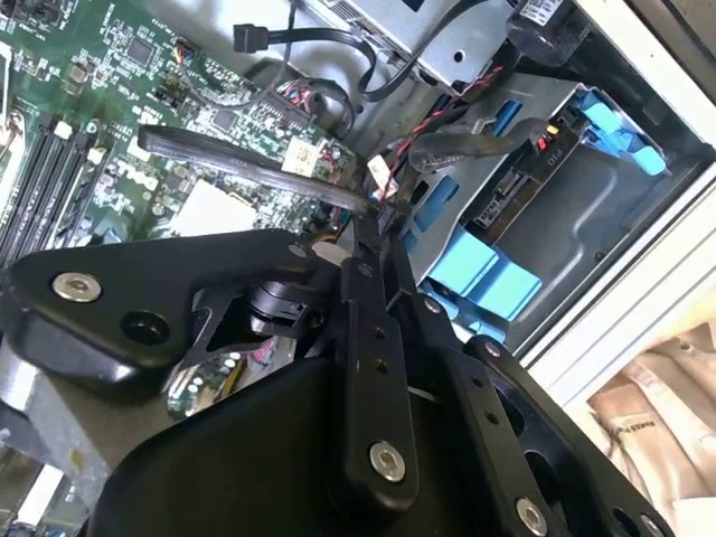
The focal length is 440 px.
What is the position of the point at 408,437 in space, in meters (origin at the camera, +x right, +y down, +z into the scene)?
(0.008, 0.027, 0.071)

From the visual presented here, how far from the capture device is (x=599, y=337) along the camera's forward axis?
45.5 centimetres

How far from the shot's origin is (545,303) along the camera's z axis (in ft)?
0.738

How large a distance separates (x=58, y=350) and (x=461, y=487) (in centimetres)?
6.6

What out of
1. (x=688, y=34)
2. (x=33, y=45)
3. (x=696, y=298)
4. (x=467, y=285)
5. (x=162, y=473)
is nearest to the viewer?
(x=162, y=473)

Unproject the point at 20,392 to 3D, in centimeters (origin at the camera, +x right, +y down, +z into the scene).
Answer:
(-5.0, 1.8, 6.5)

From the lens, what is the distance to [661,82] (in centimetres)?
16.0

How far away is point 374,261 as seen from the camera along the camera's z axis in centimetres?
12.9

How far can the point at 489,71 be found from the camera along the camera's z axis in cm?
22.2

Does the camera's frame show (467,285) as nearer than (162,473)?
No

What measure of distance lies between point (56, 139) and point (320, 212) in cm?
16.8

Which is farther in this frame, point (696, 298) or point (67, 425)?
point (696, 298)

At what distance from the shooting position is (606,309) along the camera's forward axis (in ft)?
1.434

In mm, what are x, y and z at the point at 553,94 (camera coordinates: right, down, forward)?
(81, -71, 181)

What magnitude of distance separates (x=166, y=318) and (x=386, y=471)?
1.63 inches

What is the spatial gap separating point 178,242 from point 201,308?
0.049 feet

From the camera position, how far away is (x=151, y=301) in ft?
0.237

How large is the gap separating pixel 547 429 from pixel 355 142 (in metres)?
0.255

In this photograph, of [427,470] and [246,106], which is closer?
[427,470]

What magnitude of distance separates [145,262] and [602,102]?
0.591 ft

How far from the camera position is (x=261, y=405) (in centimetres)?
7.2

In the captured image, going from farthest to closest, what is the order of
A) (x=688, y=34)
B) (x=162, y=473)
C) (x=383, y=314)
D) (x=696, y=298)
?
(x=696, y=298) > (x=688, y=34) > (x=383, y=314) > (x=162, y=473)

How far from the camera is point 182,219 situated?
0.986 ft
